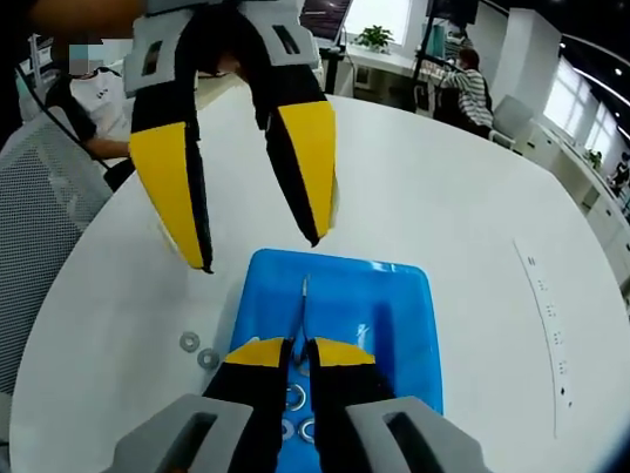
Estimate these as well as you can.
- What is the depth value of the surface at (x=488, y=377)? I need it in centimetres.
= 15.9
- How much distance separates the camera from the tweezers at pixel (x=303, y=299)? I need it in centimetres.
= 18.9
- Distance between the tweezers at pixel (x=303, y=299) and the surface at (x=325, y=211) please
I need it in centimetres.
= 12.2
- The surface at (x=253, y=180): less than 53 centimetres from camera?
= Yes
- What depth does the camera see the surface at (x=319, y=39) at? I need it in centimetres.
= 58.4
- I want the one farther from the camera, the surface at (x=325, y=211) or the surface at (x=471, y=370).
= surface at (x=471, y=370)
